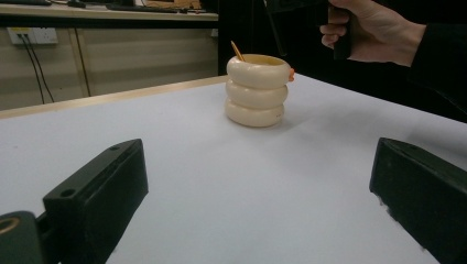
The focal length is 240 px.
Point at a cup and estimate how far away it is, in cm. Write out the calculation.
Position in the image: (257, 90)
Edges: (225, 88), (286, 92)
Size in the image = sqrt((286 - 225)^2 + (92 - 88)^2) = 61 px
Actual size ≈ 9.5 cm
Distance = focal length * actual size / size in the image = 240 * 9.5 / 61 = 37.4 cm
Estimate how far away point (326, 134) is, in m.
0.39
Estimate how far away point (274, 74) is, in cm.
34.2
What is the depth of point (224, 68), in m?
1.61
